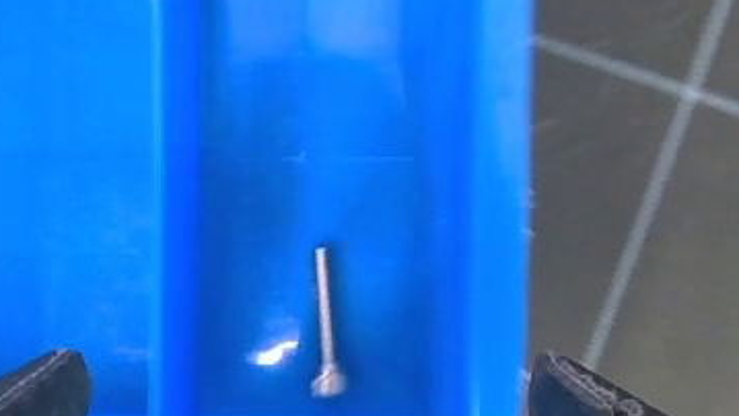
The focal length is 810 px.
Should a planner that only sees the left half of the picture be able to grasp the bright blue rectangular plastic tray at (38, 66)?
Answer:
yes
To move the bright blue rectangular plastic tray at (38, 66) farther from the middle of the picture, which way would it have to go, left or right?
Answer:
left
